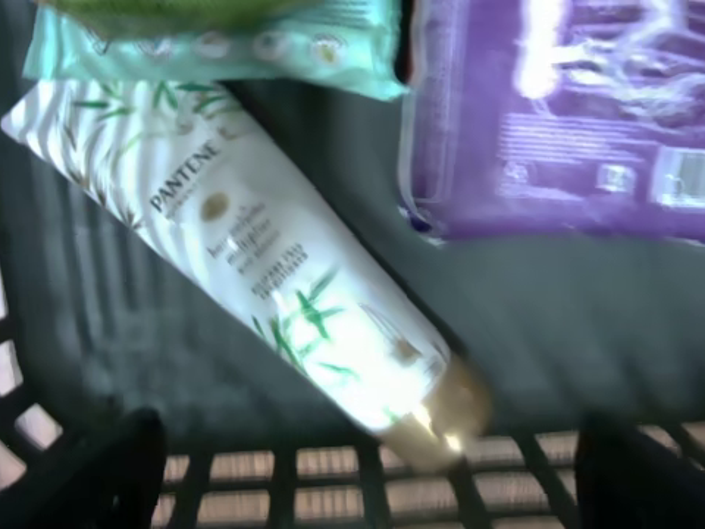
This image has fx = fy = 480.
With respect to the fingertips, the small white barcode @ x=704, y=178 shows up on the right side of the frame.
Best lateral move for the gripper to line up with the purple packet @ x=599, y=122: right.
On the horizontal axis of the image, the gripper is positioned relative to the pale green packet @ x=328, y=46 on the right.
